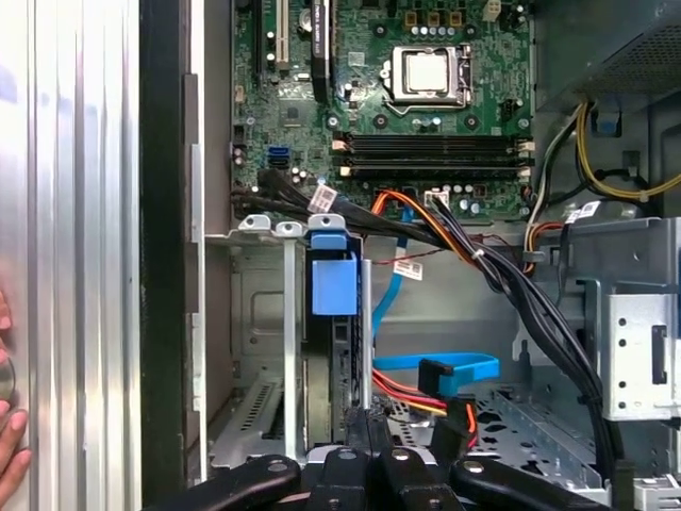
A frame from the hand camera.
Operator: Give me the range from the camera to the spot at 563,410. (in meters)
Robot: approx. 0.302 meters
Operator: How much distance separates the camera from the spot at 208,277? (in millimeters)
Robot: approx. 281 millimeters
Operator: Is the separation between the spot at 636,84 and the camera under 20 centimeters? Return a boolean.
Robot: false
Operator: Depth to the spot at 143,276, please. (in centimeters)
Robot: approx. 18.2 centimeters
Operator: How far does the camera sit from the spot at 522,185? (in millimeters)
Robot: approx. 344 millimeters
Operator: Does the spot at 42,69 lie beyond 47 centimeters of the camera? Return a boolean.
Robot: false
